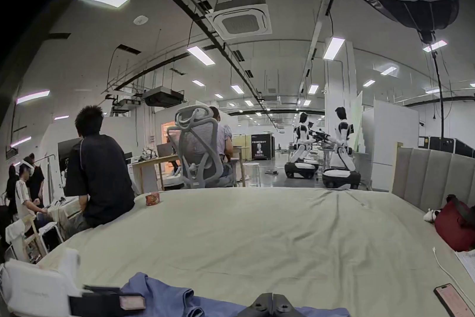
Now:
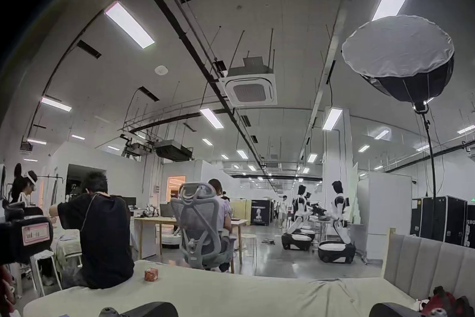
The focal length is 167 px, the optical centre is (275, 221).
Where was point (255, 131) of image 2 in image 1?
[250, 66]
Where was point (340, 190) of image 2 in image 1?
[344, 116]
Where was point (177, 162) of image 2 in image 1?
[169, 107]
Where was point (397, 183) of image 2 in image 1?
[404, 113]
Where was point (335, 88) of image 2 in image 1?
[336, 21]
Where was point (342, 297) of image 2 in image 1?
[352, 201]
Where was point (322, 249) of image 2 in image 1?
[326, 175]
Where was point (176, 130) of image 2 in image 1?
[164, 76]
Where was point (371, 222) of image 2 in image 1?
[376, 150]
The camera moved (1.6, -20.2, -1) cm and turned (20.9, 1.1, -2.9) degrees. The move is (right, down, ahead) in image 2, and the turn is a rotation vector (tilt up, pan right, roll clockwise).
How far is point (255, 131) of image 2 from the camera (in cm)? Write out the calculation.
Same point in image 1: (250, 66)
Lens distortion: too large to triangulate
Estimated depth ≈ 579.0 cm
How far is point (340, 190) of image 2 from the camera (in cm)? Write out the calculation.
Same point in image 1: (344, 116)
Lens distortion: too large to triangulate
Estimated depth ≈ 274.5 cm
